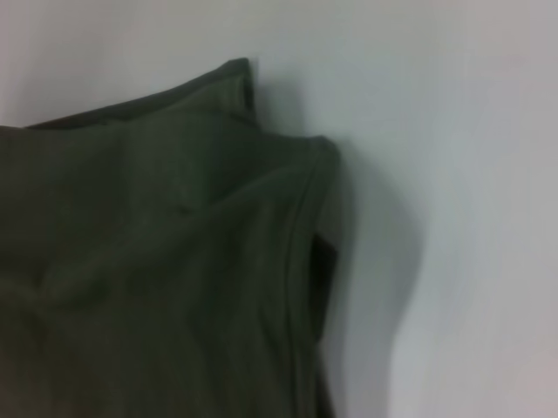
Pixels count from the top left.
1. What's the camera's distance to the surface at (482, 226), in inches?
I'd say 10.3 inches.
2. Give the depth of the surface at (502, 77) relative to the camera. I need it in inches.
I'd estimate 10.8 inches.
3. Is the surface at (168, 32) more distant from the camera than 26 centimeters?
yep
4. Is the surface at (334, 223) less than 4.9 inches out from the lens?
nope
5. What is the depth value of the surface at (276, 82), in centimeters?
34.0 centimeters or so.
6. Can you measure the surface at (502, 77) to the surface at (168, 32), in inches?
Roughly 9.5 inches in a straight line.
